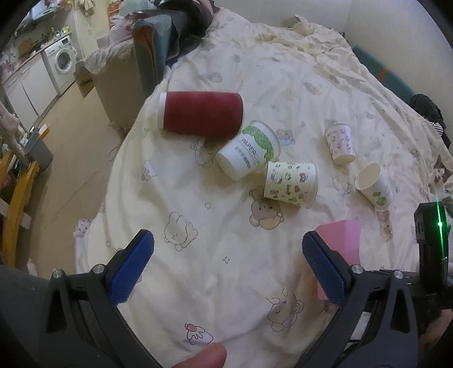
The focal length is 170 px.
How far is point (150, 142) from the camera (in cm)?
23.6
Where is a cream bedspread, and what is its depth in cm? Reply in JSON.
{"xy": [198, 215], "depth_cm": 23.0}
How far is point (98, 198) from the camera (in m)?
0.750
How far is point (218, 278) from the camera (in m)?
0.178
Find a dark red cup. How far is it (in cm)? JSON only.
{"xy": [200, 116], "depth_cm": 24.2}
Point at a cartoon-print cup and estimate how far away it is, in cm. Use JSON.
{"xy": [290, 184], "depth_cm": 21.9}
